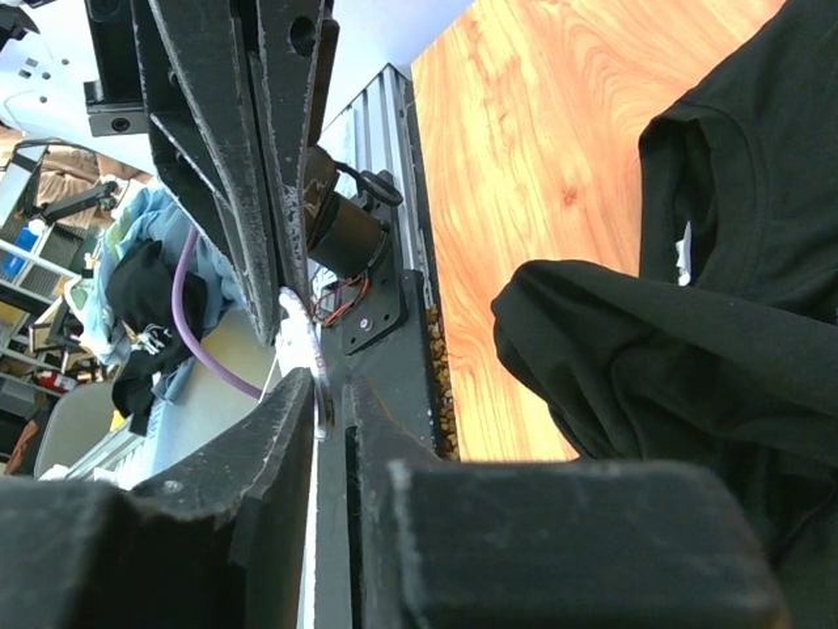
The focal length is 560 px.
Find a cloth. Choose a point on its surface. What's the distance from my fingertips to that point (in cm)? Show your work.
Where the fingertips would meet: at (327, 379), depth ≈ 14.9 cm
Cloth: at (709, 372), depth ≈ 21.2 cm
Ahead = object depth - fingertip depth = 21.2 - 14.9 = 6.3 cm
Right of the fingertips ≈ 14.2 cm
Down from the fingertips ≈ 0.5 cm
Straight-line distance = sqrt(ahead^2 + right^2 + down^2) = sqrt(6.3^2 + 14.2^2 + 0.5^2) = 15.5 cm
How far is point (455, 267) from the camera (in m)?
0.432
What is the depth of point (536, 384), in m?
0.222
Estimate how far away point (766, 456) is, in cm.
21.0
